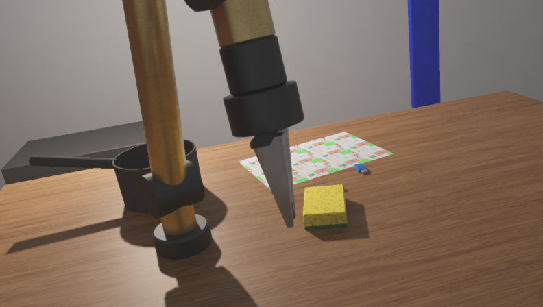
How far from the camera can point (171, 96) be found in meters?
0.702

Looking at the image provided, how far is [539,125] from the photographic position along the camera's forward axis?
44.30 inches

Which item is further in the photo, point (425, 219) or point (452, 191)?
point (452, 191)

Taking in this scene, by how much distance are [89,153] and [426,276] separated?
5.187 feet

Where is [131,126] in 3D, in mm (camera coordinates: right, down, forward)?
(-632, -122, 2218)

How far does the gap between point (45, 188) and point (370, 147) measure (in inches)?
30.63

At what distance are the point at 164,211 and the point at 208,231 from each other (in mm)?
87

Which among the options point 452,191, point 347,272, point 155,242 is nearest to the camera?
point 347,272

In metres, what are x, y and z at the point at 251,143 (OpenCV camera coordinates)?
(-0.017, -0.009, 0.430)

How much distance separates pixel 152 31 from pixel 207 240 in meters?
0.349

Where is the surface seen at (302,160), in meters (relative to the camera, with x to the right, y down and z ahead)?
(0.070, 0.015, 1.123)

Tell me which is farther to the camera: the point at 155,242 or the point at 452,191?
the point at 452,191

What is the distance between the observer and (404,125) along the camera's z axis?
4.095 ft

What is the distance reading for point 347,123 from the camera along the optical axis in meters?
1.333

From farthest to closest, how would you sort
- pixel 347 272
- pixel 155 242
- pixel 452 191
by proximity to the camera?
pixel 452 191
pixel 155 242
pixel 347 272

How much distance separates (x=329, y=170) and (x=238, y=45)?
0.631 metres

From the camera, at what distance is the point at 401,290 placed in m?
0.642

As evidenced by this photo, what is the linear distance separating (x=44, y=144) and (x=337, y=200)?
1.688 m

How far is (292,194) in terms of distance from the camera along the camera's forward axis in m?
0.515

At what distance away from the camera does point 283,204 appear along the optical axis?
19.19 inches

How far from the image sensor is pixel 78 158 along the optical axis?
100.8cm

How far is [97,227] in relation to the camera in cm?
94.3
